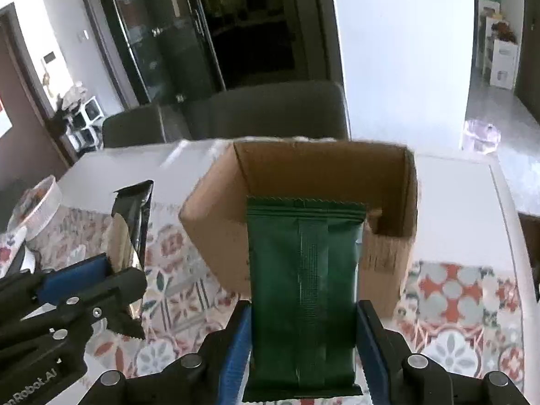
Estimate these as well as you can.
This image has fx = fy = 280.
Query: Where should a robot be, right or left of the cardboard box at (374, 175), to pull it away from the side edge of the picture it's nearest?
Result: Left.
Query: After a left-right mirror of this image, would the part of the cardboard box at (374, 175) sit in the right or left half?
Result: Left.
